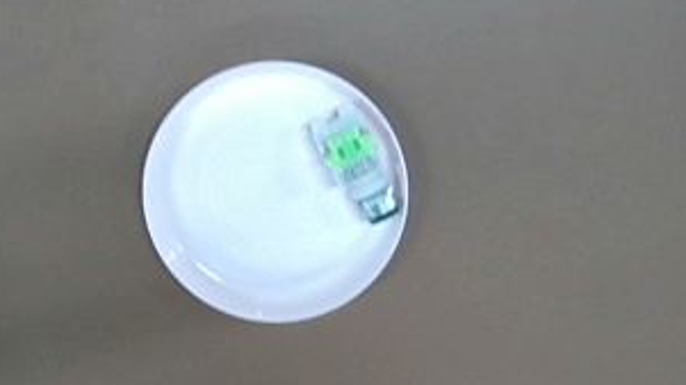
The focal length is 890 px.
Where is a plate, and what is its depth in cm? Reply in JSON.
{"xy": [256, 231], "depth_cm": 63.2}
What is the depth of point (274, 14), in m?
0.610
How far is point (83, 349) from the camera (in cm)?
64.4
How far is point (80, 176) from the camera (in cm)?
62.3
